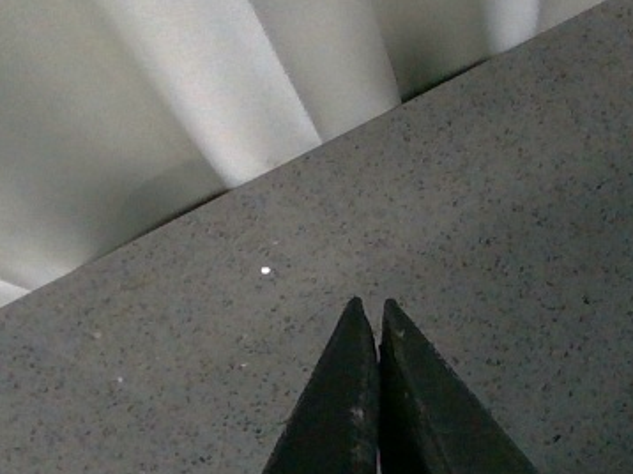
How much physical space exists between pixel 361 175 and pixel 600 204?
12.3 centimetres

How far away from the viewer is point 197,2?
0.918ft

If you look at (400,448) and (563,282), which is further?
(563,282)

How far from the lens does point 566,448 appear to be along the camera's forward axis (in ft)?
0.993

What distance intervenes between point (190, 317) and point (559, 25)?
26.7 centimetres

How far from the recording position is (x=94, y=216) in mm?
411

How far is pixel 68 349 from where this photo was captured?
387 mm

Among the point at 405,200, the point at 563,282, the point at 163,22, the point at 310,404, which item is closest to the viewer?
the point at 310,404

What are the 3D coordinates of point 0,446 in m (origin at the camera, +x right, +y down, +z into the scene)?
(-0.164, 0.108, 0.370)

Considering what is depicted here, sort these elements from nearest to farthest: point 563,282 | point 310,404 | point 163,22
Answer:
point 310,404 < point 163,22 < point 563,282

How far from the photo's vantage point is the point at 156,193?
439mm

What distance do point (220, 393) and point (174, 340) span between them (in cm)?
4.1

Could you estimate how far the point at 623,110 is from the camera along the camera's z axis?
0.369 meters

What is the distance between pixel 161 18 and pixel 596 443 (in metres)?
0.253

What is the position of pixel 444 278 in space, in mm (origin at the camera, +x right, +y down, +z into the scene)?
(63, 20, 351)

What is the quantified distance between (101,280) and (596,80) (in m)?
0.297

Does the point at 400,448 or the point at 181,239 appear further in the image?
the point at 181,239

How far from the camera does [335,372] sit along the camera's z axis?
8.3 centimetres

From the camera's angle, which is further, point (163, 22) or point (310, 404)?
point (163, 22)

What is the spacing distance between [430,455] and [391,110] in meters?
0.348

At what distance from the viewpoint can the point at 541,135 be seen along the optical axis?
37.4 centimetres

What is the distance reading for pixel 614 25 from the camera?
39.5 cm

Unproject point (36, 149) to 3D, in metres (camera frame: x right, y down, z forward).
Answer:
(-0.144, -0.045, 0.355)
